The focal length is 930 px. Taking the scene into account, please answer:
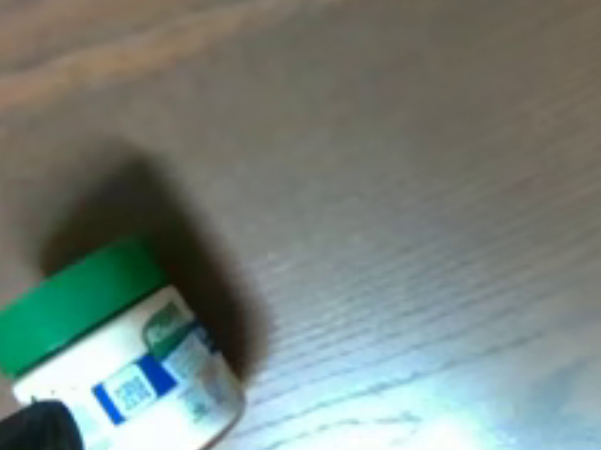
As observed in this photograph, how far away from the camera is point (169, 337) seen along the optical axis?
14.26 inches

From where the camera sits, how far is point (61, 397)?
0.354m

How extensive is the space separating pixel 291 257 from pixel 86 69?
0.116 m

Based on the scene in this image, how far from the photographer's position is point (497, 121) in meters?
0.380

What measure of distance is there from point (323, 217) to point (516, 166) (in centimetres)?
8.5

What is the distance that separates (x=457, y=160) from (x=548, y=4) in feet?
0.250

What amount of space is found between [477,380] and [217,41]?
18.1cm

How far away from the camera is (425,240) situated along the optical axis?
395 mm

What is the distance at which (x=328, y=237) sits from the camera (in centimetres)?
40.3

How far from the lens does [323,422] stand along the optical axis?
1.367ft

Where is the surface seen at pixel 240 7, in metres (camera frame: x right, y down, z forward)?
(-0.024, -0.091, 0.396)

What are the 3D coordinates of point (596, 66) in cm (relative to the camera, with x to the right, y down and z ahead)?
(12.2, -6.5, 36.8)

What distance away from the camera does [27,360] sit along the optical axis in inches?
14.28

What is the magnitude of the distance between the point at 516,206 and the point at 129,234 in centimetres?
16.4

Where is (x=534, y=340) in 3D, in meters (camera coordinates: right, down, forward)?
(0.100, 0.050, 0.392)

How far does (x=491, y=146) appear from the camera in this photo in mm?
383

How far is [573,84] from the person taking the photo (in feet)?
1.217

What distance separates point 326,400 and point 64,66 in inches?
7.02
